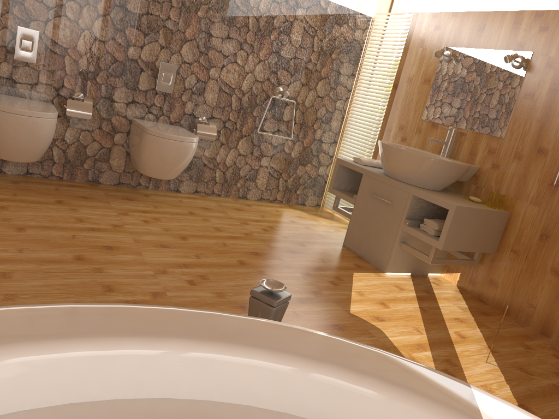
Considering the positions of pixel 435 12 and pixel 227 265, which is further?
pixel 435 12

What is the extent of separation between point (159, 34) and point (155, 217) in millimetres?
1282

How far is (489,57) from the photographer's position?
312 centimetres

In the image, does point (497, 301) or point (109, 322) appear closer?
point (109, 322)

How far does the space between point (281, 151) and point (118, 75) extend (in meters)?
1.43

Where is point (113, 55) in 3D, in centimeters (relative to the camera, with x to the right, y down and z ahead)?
(-111, -103, 322)

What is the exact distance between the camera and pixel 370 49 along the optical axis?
13.6ft

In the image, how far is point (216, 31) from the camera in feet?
11.5

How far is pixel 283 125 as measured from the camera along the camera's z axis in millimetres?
4009

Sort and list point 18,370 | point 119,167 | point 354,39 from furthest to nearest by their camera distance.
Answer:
point 354,39 → point 119,167 → point 18,370

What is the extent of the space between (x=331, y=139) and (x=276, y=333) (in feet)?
12.8

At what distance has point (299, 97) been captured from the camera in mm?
4004

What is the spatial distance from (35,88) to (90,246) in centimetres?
133

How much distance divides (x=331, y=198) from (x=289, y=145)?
26.1 inches

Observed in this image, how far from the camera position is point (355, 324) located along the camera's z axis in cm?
222

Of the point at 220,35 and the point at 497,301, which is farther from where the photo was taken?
the point at 220,35

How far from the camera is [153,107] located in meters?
3.45

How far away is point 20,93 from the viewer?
3033 mm

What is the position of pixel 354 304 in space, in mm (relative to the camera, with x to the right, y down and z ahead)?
(377, 482, 2452)

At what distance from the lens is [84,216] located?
2.74 meters

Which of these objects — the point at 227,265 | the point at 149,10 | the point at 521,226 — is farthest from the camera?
the point at 149,10

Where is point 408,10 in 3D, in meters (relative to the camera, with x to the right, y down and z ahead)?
(1.06, -1.64, 3.98)

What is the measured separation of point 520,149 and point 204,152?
2.20 m
